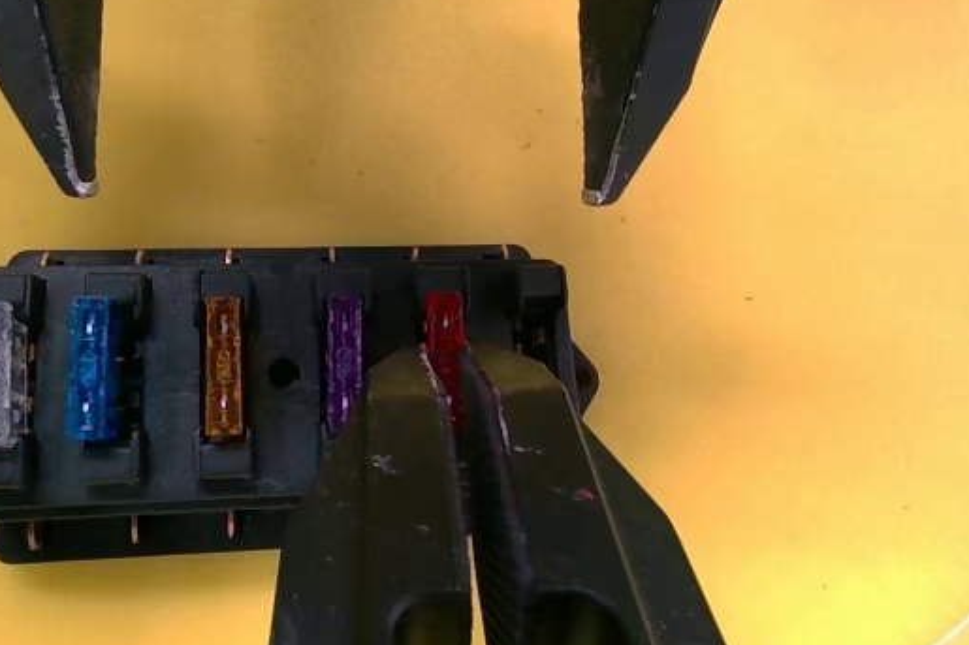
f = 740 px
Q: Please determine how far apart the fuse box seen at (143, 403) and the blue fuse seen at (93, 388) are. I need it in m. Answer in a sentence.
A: The actual distance between the fuse box seen at (143, 403) and the blue fuse seen at (93, 388) is close to 0.008 m.
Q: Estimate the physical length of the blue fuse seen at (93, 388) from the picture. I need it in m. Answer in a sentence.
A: The actual length of the blue fuse seen at (93, 388) is close to 0.020 m.
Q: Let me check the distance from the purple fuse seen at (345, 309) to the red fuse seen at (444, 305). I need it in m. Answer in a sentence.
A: The distance of the purple fuse seen at (345, 309) from the red fuse seen at (444, 305) is about 0.015 m.
